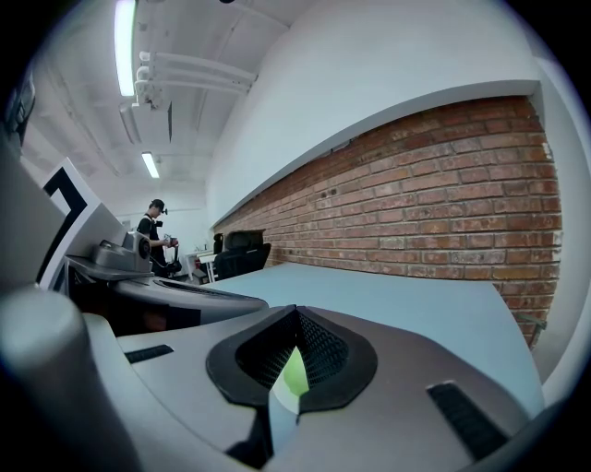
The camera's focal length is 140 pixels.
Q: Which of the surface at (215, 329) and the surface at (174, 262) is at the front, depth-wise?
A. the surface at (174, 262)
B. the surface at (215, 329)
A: B
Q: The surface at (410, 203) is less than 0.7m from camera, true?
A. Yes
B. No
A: A
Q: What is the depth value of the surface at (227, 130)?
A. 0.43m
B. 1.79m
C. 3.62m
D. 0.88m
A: B
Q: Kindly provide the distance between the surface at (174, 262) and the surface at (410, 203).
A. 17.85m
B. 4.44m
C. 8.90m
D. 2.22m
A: B
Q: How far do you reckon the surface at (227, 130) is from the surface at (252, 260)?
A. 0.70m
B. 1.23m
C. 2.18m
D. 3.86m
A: C
